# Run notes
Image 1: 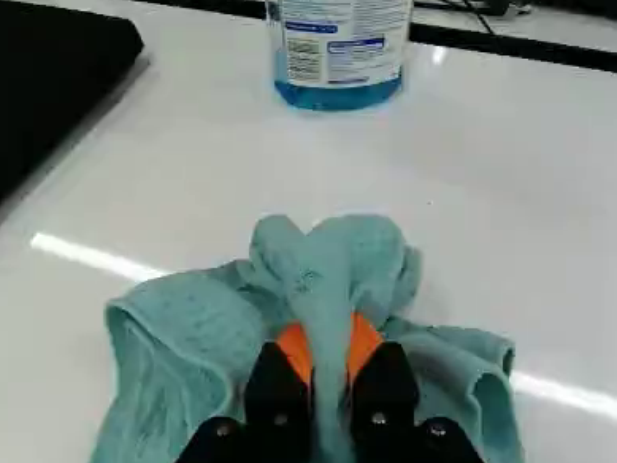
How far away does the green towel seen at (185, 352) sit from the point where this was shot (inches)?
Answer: 6.4 inches.
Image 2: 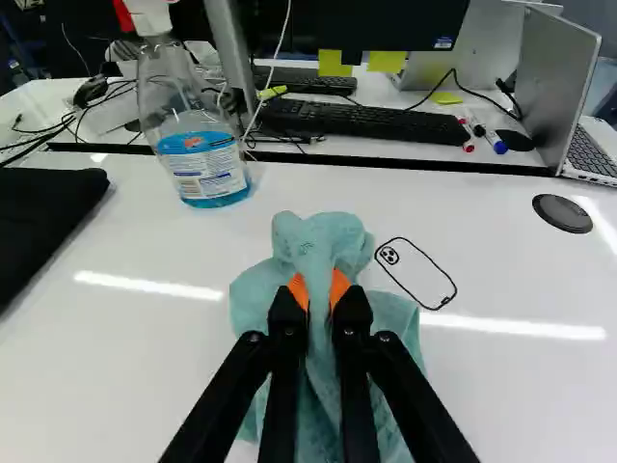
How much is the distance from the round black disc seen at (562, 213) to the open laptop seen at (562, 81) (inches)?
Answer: 8.7 inches.
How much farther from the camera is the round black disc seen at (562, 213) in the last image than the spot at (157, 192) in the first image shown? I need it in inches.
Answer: 3.6 inches.
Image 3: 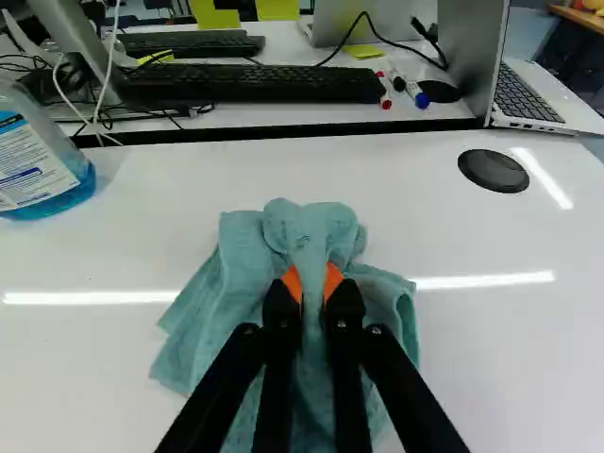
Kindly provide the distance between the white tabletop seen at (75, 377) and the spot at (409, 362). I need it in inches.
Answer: 9.2 inches.
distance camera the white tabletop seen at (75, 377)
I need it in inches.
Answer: 6.4 inches.
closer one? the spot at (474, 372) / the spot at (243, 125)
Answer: The spot at (474, 372).
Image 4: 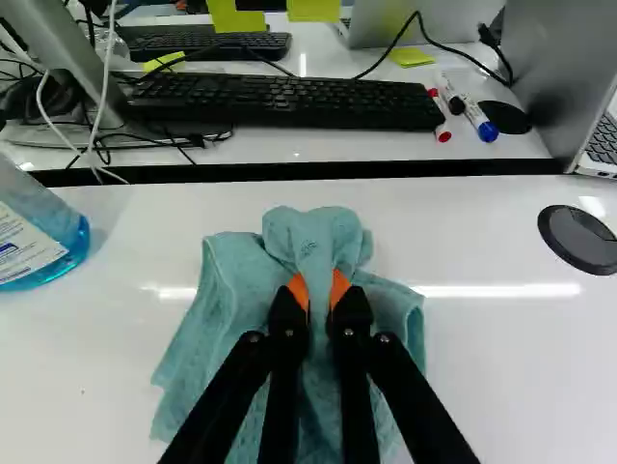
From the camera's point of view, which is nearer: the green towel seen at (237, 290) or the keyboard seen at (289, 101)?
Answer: The green towel.
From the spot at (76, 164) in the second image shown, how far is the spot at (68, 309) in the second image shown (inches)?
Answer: 13.5 inches.
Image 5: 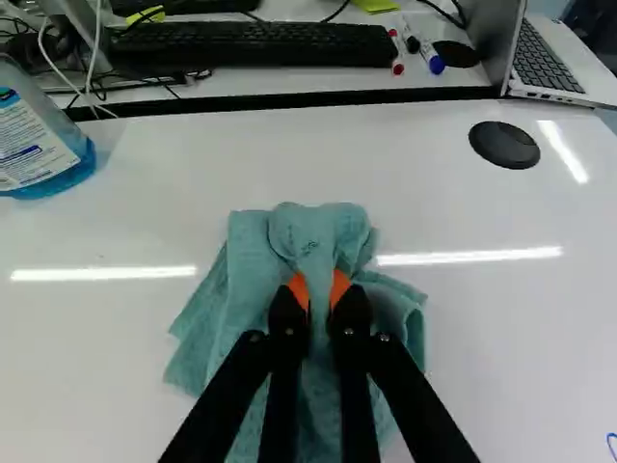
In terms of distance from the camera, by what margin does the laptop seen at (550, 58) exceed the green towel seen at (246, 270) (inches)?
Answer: 7.6 inches.
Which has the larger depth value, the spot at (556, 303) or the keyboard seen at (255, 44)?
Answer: The keyboard seen at (255, 44).
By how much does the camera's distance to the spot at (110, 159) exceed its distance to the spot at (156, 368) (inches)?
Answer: 4.0 inches.
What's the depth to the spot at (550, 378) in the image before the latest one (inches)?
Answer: 6.8 inches.
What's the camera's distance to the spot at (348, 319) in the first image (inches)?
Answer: 5.5 inches.
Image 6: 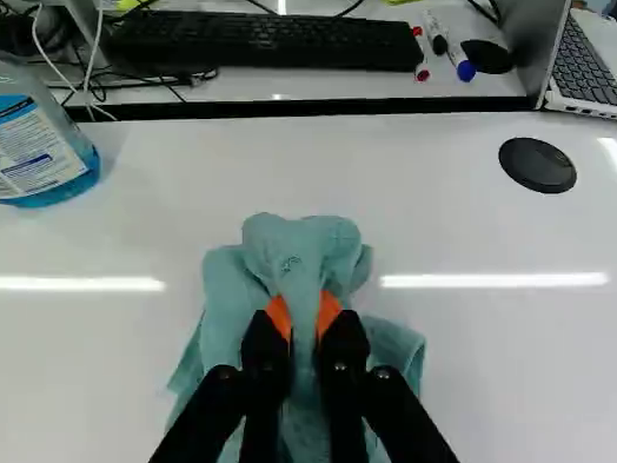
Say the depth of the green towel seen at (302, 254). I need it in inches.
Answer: 5.9 inches.
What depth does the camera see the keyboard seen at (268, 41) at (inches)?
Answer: 15.9 inches.
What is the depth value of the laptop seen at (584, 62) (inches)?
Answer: 17.3 inches.
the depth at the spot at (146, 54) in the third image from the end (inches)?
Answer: 16.9 inches.
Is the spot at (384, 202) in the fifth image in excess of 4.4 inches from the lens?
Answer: Yes.
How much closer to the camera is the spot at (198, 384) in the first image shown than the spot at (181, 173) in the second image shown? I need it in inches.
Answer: 6.0 inches.
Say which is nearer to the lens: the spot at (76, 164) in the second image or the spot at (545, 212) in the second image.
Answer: The spot at (545, 212) in the second image.
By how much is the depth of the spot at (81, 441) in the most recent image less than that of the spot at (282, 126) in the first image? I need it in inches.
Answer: 5.2 inches.
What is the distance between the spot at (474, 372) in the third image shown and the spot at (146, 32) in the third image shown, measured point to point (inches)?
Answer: 39.3 inches.
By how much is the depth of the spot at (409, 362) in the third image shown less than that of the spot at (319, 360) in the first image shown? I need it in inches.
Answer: 0.9 inches.
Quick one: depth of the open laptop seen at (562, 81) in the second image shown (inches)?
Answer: 14.3 inches.
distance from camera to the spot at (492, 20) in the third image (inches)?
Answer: 10.5 inches.
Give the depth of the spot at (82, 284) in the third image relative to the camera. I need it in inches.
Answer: 8.0 inches.
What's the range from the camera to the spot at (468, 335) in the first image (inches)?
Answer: 6.8 inches.
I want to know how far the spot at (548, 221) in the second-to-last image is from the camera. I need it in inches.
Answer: 9.6 inches.
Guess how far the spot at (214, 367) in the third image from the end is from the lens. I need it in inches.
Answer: 6.1 inches.
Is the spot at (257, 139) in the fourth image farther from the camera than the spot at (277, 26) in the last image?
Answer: No.
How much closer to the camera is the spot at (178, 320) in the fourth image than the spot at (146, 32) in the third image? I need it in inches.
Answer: 16.6 inches.
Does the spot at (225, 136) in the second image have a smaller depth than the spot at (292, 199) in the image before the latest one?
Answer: No.
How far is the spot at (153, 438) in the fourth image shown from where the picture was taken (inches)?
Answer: 6.0 inches.
